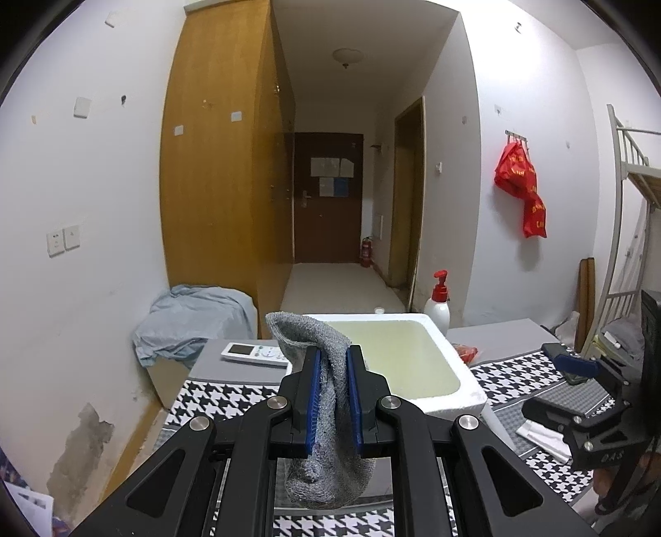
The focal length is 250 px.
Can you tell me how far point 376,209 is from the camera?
3.577 metres

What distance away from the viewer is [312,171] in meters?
3.534

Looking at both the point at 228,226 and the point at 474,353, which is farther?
the point at 228,226

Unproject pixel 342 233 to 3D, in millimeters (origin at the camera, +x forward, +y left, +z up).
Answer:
(3893, -150, 837)

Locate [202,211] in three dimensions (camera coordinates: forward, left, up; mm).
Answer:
(1244, 725, 425)

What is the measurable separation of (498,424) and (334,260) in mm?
3797

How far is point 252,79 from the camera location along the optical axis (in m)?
0.997

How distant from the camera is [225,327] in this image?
1098 millimetres

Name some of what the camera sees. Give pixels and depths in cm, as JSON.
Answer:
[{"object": "red bag", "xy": [522, 186], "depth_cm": 108.9}, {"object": "remote", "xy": [253, 354], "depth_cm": 48.0}, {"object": "wooden wardrobe", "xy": [223, 186], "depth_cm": 120.8}, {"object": "hallway door", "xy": [328, 198], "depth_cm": 369.2}, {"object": "grey sock", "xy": [326, 413], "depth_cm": 8.9}]

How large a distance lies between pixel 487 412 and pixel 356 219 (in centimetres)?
372.7

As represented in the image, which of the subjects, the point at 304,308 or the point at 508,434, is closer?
the point at 508,434

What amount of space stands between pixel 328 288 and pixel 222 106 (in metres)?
2.263

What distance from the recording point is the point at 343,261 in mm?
4047

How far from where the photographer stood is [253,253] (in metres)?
1.374

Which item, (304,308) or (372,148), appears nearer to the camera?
(304,308)

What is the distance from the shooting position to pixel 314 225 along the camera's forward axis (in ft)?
12.532

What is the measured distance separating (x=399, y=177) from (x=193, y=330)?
2.540m

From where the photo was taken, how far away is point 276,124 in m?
1.825
